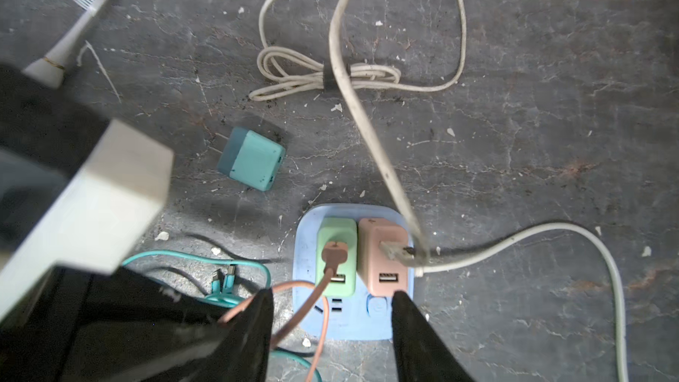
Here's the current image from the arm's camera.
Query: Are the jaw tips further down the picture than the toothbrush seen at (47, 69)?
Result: Yes
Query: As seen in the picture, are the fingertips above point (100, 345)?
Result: Yes
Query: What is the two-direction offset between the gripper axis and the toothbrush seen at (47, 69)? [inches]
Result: Left by 10.7 inches, then up by 2.1 inches
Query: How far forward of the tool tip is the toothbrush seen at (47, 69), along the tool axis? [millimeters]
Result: 179 millimeters
